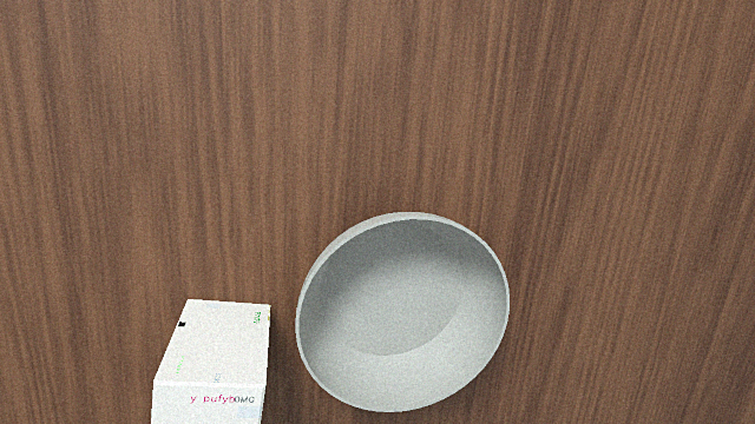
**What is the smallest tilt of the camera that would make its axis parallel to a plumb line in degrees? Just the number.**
20

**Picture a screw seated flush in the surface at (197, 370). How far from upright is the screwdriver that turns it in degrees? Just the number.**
90

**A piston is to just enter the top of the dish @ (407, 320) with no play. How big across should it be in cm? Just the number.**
8

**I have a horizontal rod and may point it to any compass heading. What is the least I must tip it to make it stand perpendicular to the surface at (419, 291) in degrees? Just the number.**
90

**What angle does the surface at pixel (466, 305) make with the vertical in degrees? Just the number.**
35

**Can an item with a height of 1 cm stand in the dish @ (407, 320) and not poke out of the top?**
yes

